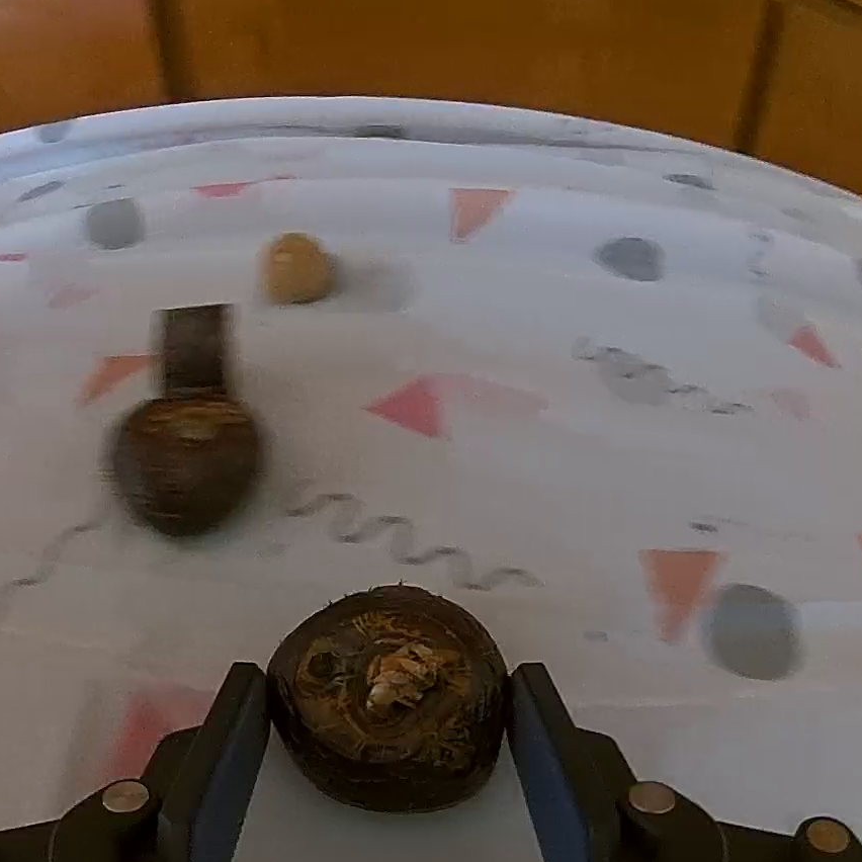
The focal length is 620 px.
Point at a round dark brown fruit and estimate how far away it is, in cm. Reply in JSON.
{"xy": [391, 721], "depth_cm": 10.0}
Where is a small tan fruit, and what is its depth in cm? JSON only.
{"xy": [299, 268], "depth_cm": 21.4}
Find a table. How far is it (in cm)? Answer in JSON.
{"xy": [805, 514], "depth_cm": 16.5}
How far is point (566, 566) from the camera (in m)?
0.154
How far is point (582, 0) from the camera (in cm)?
26.3
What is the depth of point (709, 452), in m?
0.180
